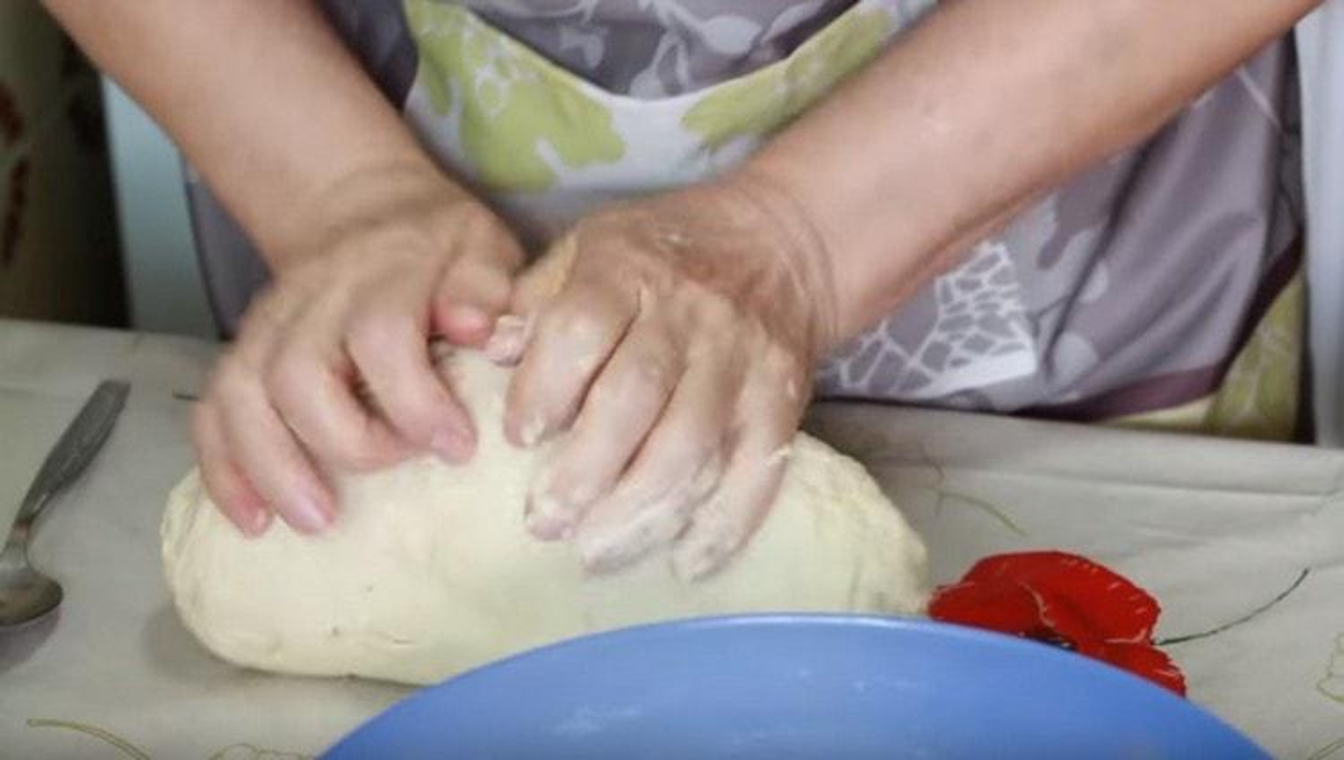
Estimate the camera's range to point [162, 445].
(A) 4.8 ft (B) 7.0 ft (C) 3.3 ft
A
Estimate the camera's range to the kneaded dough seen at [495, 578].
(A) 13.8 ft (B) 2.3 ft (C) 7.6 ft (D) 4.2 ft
D
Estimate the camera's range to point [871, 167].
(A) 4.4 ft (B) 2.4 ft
A
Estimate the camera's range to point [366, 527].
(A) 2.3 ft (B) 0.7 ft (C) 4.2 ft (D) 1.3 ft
C
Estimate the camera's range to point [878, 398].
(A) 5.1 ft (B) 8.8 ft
A
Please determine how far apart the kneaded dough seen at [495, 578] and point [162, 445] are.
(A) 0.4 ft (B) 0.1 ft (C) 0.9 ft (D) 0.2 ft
C
